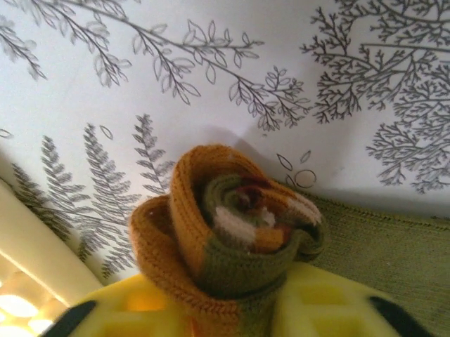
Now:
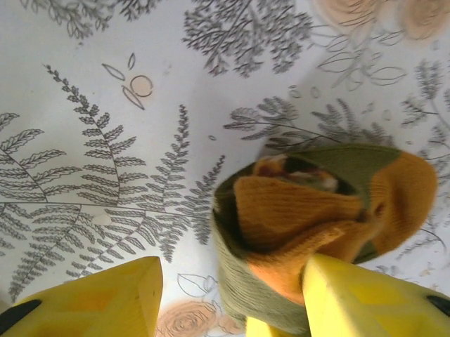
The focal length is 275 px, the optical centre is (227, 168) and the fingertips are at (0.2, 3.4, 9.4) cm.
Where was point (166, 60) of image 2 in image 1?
[341, 162]
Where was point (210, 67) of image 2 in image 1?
[384, 176]
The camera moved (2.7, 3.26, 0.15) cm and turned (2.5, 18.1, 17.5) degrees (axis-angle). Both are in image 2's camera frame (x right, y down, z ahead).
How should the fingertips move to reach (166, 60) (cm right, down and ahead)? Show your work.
Same point in image 1: (341, 162)
Lens distortion: small
Without the rotation = (341, 162) rotated by (-2.5, -18.1, -17.5) degrees = (245, 155)
Shift in y = 155 − 60 = 95 px
Pixels from centre = 155 − 168 = -13 px
Depth = (focal length × move down − pixels from centre × move ahead) / shift = (275 × 3.26 − (-13) × 0.15) / 95 = (896.5 − (-1.95)) / 95 = 898.45 / 95 = 9.5 cm
Right of the camera = (x − centre x) × depth / focal length = (166 − 227) × 9.5 / 275 = -2.1 cm
Down from the camera = (y − centre y) × depth / focal length = (60 − 168) × 9.5 / 275 = -3.7 cm
Offset = (right, down, depth) − fingertips = (-2.1, -3.7, 9.5) − (0.2, 3.4, 9.4) = (-2.3, -7.1, 0.1) cm
Between the fingers? no
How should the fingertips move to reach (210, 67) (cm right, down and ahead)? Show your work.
Same point in image 1: (384, 176)
Lens distortion: small
Without the rotation = (384, 176) rotated by (-2.5, -18.1, -17.5) degrees = (282, 156)
Shift in y = 156 − 67 = 89 px
Pixels from centre = 156 − 168 = -12 px
Depth = (focal length × move down − pixels from centre × move ahead) / shift = (275 × 3.26 − (-12) × 0.15) / 89 = (896.5 − (-1.8)) / 89 = 898.3 / 89 = 10.1 cm
Right of the camera = (x − centre x) × depth / focal length = (210 − 227) × 10.1 / 275 = -0.6 cm
Down from the camera = (y − centre y) × depth / focal length = (67 − 168) × 10.1 / 275 = -3.7 cm
Offset = (right, down, depth) − fingertips = (-0.6, -3.7, 10.1) − (0.2, 3.4, 9.4) = (-0.8, -7.1, 0.7) cm
Between the fingers? no
